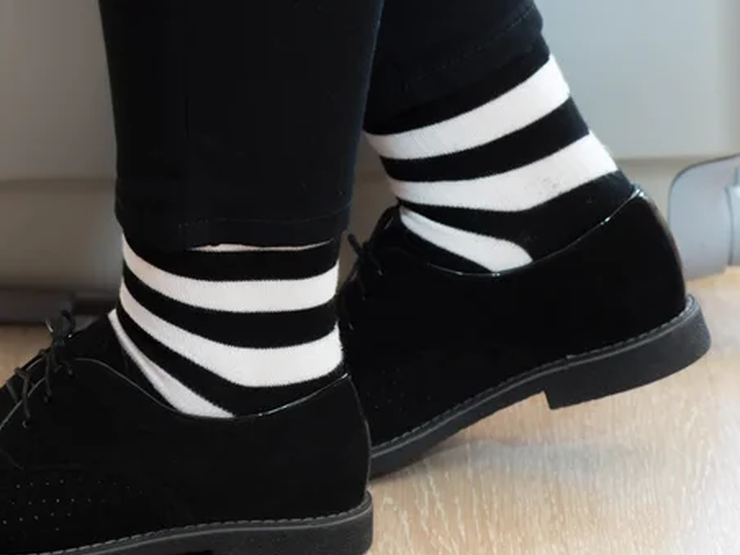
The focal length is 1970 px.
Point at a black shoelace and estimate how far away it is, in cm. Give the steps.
Location: (49, 360)
Endpoints: (23, 424), (72, 316)
Apparent size = sqrt((72 - 23)^2 + (424 - 316)^2) = 119 px
Real size: about 5.4 cm
Depth = focal length * real size / apparent size = 1970 * 5.4 / 119 = 89.4 cm
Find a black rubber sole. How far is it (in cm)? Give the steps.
Location: (565, 385)
Endpoints: (372, 457), (706, 329)
Apparent size = sqrt((706 - 372)^2 + (457 - 329)^2) = 358 px
Real size: about 17.9 cm
Depth = focal length * real size / apparent size = 1970 * 17.9 / 358 = 98.5 cm
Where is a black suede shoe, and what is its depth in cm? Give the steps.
Location: (513, 329)
Endpoints: (349, 365), (690, 297)
Apparent size = sqrt((690 - 349)^2 + (365 - 297)^2) = 348 px
Real size: about 17.3 cm
Depth = focal length * real size / apparent size = 1970 * 17.3 / 348 = 97.9 cm
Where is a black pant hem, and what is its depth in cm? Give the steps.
Location: (230, 230)
Endpoints: (123, 231), (346, 226)
Apparent size = sqrt((346 - 123)^2 + (231 - 226)^2) = 223 px
Real size: about 9.3 cm
Depth = focal length * real size / apparent size = 1970 * 9.3 / 223 = 82.2 cm
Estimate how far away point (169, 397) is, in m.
0.88
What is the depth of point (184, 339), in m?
0.87
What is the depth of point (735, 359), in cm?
118.6
